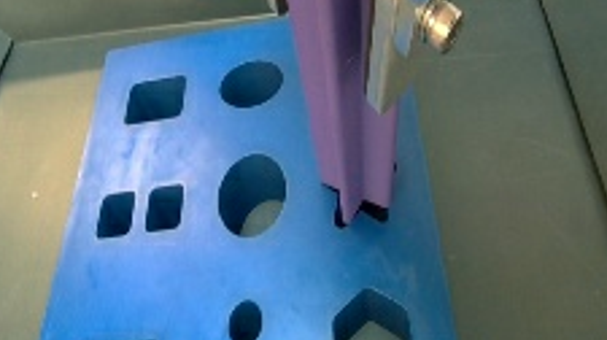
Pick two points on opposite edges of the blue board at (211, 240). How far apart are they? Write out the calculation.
True size ≈ 22.7 cm
Opposite edges: (66, 240), (438, 240)
Size in pixels = 438 − 66 = 372 px
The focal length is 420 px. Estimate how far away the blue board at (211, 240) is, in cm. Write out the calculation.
Distance = focal length × true size / size in pixels = 420 × 22.7 / 372 = 25.6 cm
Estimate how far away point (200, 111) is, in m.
0.294
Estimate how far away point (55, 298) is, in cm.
24.7
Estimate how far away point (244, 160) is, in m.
0.276
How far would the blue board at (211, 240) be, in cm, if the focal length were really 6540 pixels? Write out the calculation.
Distance = focal length × true size / size in pixels = 6540 × 22.7 / 372 = 399.1 cm
